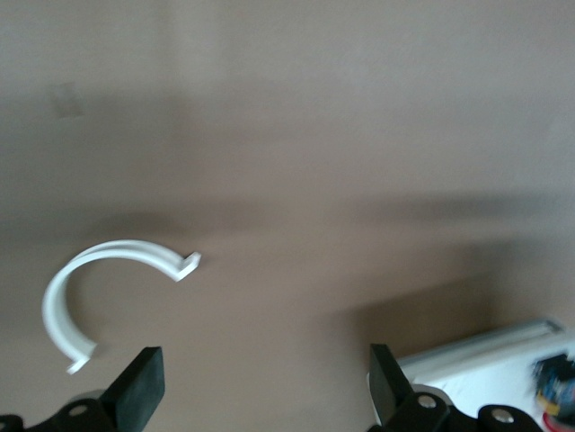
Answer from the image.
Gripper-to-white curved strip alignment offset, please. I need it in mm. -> 126mm to the left and 2mm up.
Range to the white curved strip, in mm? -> ~372mm.
